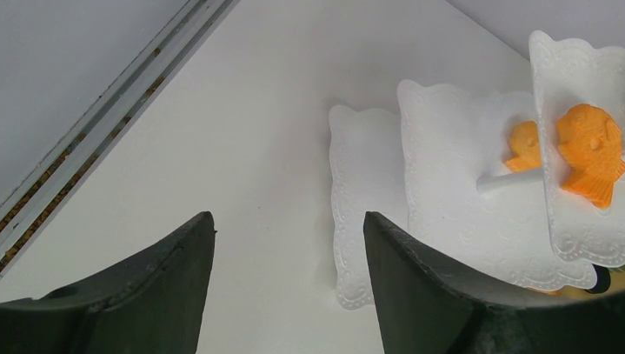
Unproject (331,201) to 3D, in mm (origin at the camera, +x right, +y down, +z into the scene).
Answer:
(22, 29, 448)

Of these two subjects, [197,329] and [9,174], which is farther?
[9,174]

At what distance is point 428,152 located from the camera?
13.82 inches

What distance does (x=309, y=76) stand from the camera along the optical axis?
1.627 ft

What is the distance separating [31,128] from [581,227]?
48.3cm

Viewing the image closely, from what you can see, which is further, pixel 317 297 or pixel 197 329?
pixel 317 297

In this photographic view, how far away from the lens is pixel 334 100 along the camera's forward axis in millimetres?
498

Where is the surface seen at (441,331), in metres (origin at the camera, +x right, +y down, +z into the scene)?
(0.025, 0.030, 0.074)

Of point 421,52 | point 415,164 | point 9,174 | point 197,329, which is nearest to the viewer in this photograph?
point 197,329

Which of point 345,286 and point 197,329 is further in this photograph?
point 345,286

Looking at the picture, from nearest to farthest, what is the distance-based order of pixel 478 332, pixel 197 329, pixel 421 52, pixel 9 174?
1. pixel 478 332
2. pixel 197 329
3. pixel 9 174
4. pixel 421 52

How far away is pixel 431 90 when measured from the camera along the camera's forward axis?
0.364 metres

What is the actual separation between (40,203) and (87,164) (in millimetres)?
62

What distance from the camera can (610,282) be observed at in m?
0.538

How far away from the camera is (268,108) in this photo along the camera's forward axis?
1.539 ft

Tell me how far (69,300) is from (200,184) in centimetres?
36.8

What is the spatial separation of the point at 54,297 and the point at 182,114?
0.393 m

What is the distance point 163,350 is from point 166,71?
44.9 centimetres

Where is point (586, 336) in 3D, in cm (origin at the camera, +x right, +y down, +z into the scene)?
(3.0, 1.8, 4.3)

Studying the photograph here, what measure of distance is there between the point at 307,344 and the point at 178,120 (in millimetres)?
295

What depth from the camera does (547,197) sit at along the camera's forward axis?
22.4 cm

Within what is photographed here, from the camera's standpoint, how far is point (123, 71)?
474mm

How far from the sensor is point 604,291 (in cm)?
53.3
